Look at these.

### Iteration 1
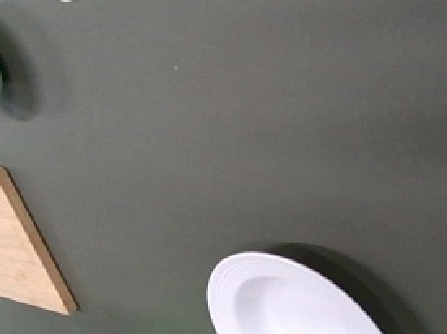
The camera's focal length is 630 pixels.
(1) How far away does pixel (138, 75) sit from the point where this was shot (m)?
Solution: It's roughly 0.60 meters from the lens.
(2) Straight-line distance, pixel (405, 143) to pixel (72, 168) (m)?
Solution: Straight line: 0.45 meters.
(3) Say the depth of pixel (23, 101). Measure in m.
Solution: That's 0.76 meters.
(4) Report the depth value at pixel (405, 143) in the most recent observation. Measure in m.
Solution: Approximately 0.44 meters.

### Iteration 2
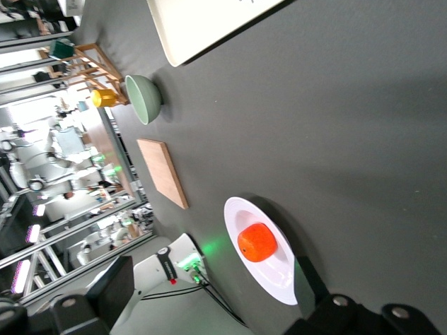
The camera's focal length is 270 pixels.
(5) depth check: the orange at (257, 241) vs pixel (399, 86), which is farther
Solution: The orange at (257, 241) lies farther out.
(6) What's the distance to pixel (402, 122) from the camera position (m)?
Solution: 0.23 meters or so.
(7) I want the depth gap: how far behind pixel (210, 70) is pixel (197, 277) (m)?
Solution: Just about 0.58 meters.

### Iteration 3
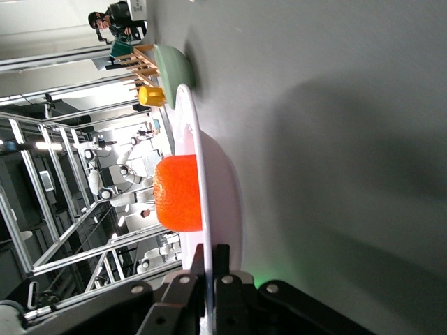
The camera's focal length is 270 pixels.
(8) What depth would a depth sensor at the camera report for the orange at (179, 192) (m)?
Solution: Somewhere near 0.20 meters.
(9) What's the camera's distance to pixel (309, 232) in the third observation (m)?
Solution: It's 0.25 meters away.
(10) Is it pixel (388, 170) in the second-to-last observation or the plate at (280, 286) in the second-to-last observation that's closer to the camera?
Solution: That would be pixel (388, 170) in the second-to-last observation.

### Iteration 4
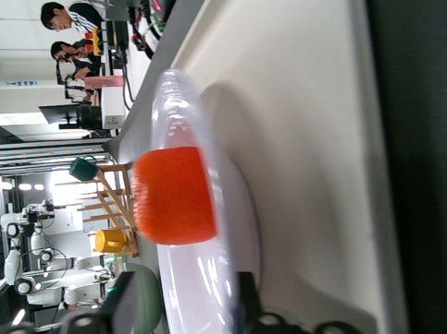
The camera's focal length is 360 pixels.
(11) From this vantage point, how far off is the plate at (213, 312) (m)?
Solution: Its depth is about 0.25 meters.
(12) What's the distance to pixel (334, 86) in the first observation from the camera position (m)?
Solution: About 0.46 meters from the camera.
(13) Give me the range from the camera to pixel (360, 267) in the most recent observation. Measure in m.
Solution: The depth is 0.13 meters.
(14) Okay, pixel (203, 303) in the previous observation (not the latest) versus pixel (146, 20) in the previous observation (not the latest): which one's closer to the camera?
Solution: Pixel (203, 303) in the previous observation (not the latest) is closer to the camera.
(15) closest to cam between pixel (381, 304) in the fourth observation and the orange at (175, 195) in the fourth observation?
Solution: Pixel (381, 304) in the fourth observation is nearer.
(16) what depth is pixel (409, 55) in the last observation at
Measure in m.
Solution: That's 0.10 meters.
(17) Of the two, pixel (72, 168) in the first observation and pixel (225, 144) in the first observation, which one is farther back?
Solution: The farther one is pixel (72, 168) in the first observation.
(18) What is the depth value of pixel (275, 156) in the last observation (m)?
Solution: Pixel (275, 156) in the last observation sits about 0.18 meters away.
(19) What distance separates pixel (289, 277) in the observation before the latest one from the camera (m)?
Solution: It's 0.33 meters away.
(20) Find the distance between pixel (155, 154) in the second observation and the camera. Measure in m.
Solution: 0.96 meters or so.
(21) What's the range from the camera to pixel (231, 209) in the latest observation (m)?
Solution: Roughly 0.19 meters.
